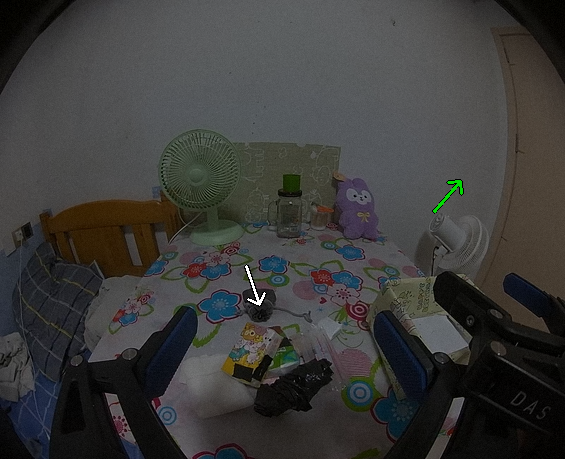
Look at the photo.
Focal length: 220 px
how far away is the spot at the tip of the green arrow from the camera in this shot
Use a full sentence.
The spot at the tip of the green arrow appears at a camera distance of 74.8 cm.
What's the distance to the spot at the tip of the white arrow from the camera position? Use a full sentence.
Relative to the camera, the spot at the tip of the white arrow sits at a depth of 34.0 cm.
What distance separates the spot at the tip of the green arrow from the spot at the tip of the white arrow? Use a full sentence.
The spot at the tip of the green arrow and the spot at the tip of the white arrow sit about 104.8 cm from each other.
